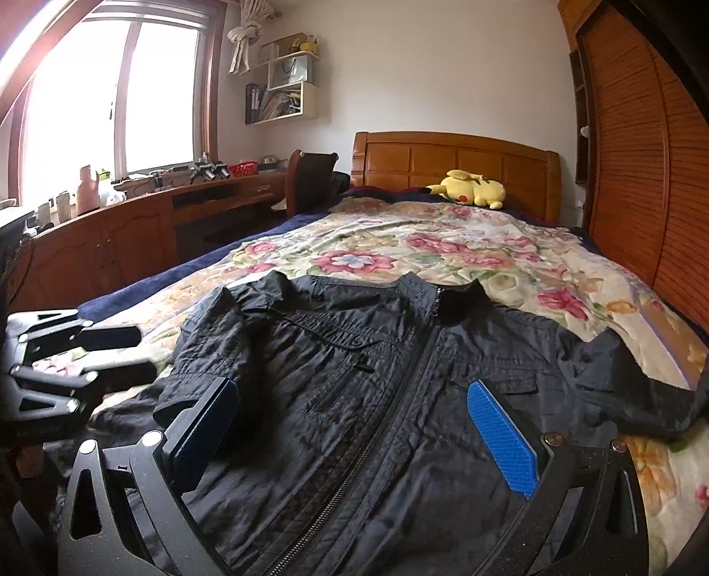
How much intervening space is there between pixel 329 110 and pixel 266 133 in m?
0.572

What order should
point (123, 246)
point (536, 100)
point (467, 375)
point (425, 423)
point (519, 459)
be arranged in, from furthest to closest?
point (536, 100) → point (123, 246) → point (467, 375) → point (425, 423) → point (519, 459)

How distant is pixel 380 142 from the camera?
1.588 metres

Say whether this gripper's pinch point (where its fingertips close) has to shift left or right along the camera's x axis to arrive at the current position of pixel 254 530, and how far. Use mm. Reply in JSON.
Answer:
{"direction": "left", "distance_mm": 67}

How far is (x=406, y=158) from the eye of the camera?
5.104ft

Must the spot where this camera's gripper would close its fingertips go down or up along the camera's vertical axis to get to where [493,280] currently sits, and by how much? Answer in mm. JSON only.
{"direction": "up", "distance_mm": 90}

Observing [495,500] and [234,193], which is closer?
[495,500]

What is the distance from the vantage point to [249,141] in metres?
1.739

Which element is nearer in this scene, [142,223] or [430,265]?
[430,265]

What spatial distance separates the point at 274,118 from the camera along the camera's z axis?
1611mm

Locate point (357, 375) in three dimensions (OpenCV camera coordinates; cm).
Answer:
(0.5, 7.7, 29.4)

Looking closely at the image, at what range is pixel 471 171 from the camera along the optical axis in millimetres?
1438

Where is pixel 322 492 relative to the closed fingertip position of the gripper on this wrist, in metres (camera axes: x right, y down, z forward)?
(-0.024, 0.102, 0.039)

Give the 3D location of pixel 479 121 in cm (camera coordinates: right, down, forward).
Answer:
(80.5, -117.0, 134.6)

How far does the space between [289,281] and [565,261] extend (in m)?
0.835

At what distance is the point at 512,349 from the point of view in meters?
0.321

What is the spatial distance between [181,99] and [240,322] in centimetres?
185.1

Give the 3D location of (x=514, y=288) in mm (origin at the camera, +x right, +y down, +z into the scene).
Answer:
(349, -34, 527)

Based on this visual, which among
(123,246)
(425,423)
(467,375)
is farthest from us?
(123,246)

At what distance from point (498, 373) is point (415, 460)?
15.6cm

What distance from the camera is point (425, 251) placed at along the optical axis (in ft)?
2.509

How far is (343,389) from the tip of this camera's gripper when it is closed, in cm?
15.5

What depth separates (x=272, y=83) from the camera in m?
1.474

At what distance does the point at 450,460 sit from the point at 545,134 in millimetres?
1968

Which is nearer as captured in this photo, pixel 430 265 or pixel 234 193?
pixel 430 265

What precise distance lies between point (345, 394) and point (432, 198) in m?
1.317

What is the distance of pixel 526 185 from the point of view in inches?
52.72
